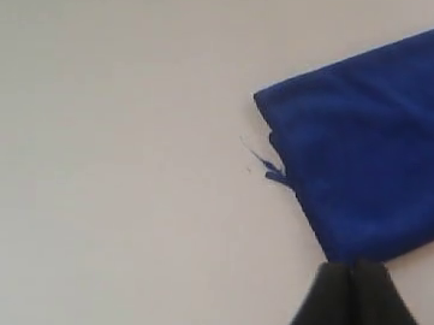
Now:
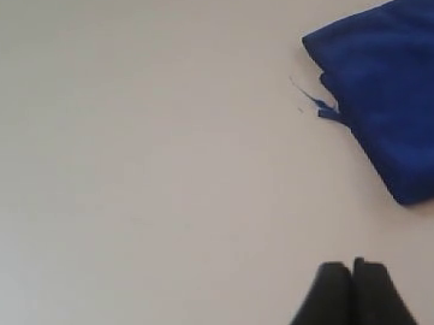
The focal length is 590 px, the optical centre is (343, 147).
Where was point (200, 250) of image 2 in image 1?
[151, 311]
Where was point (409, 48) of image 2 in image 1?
[352, 115]
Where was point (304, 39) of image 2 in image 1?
[256, 95]
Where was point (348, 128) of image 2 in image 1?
[293, 192]
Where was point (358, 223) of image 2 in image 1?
[298, 288]
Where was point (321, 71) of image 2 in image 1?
[270, 130]
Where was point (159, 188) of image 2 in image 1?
[112, 244]
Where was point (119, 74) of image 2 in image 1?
[73, 118]
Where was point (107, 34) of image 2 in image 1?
[60, 72]
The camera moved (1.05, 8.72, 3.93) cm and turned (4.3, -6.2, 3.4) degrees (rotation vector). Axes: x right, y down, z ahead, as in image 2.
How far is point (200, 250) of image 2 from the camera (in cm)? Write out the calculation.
In image 1: (151, 311)
Lens distortion: small
Corrected for the turn = (151, 311) rotated by (-4.3, 6.2, -3.4) degrees = (227, 364)
Disparity in y = 364 - 250 = 114 px
Pixels from centre = 364 - 147 = 217 px
Depth = (focal length * move down - pixels from centre * move ahead) / disparity = (590 * 8.72 - 217 * 3.93) / 114 = (5144.8 - 852.81) / 114 = 4291.99 / 114 = 37.6 cm
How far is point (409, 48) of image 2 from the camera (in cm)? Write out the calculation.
In image 1: (352, 115)
Lens distortion: small
Corrected for the turn = (352, 115) rotated by (-4.3, 6.2, -3.4) degrees = (416, 157)
Disparity in y = 157 - 48 = 109 px
Pixels from centre = 157 - 147 = 10 px
Depth = (focal length * move down - pixels from centre * move ahead) / disparity = (590 * 8.72 - 10 * 3.93) / 109 = (5144.8 - 39.3) / 109 = 5105.5 / 109 = 46.8 cm
